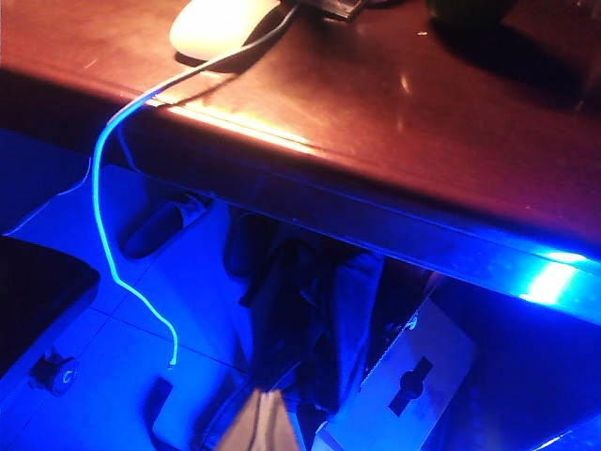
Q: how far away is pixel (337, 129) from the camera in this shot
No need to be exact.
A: Roughly 0.27 meters
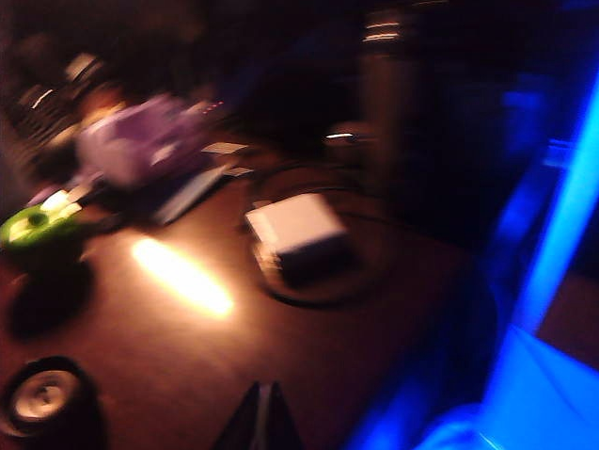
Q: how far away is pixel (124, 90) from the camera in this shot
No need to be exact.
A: Roughly 0.86 meters
